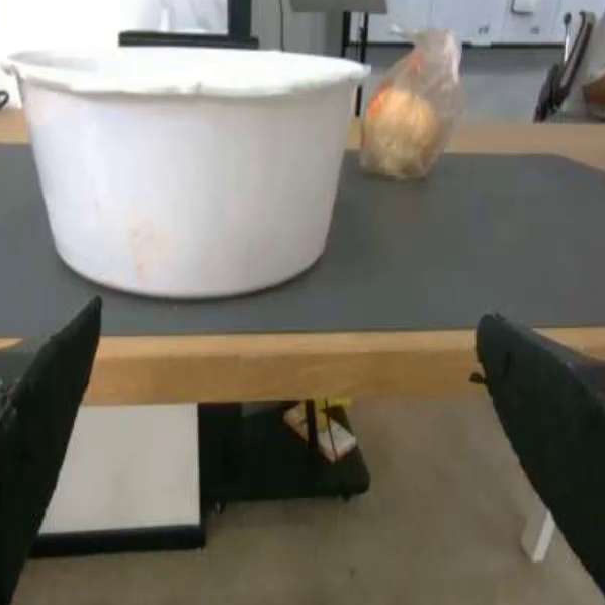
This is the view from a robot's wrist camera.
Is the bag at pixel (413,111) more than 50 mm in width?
yes

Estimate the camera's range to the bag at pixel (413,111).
492 mm

